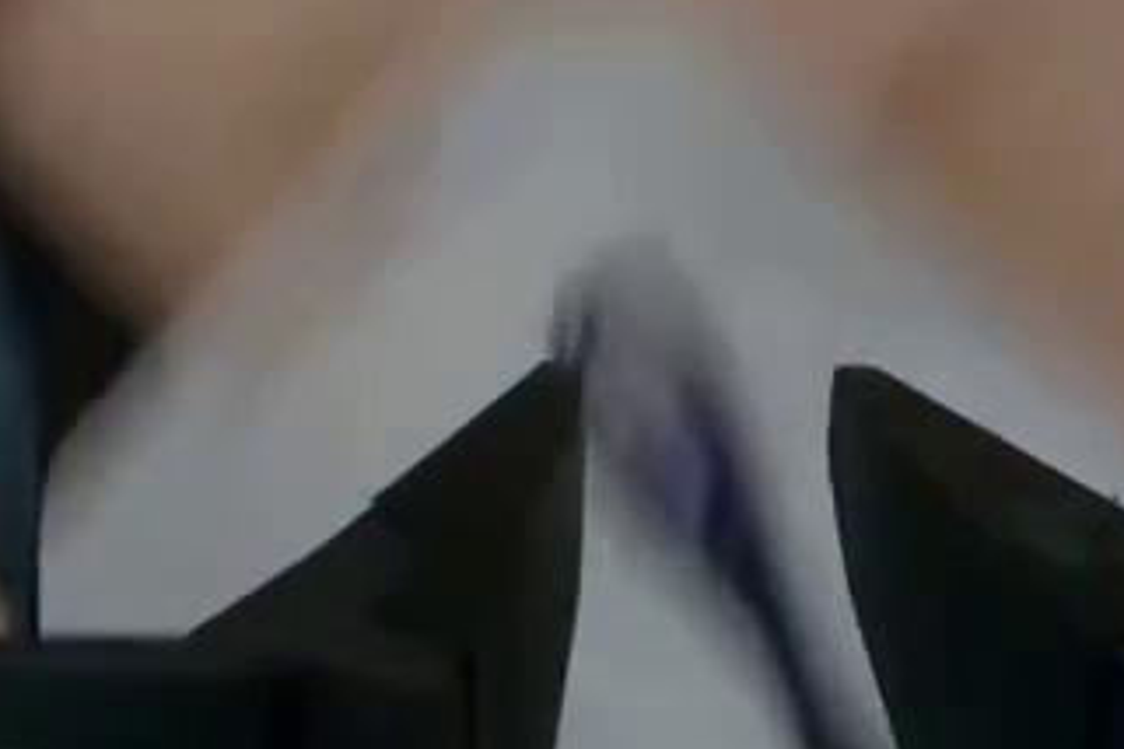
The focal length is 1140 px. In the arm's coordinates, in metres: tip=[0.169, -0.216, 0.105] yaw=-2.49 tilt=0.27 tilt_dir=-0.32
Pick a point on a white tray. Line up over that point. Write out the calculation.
White tray: pixel (369, 292)
Where the gripper would land: (766, 249)
Error right in the image ≈ -0.085 m
Error up in the image ≈ -0.011 m
Image right, in the arm's axes = (cos(yaw), sin(yaw)) = (cos(-2.49), sin(-2.49)) = (-0.795, -0.606)
Image up, in the arm's axes = (-sin(yaw), cos(yaw)) = (0.606, -0.795)
Move = error right × image right + error up × image up = -0.085 × (-0.795, -0.606) + (-0.011) × (0.606, -0.795) = (0.061, 0.060) m
Target = tip + move = (0.169, -0.216) + (0.061, 0.060) = (0.230, -0.156) m
Distance to move = √(0.061² + 0.060²) = 0.086 m
Already lined up (within 0.02 m)? 0.086 ≥ 0.02, so no
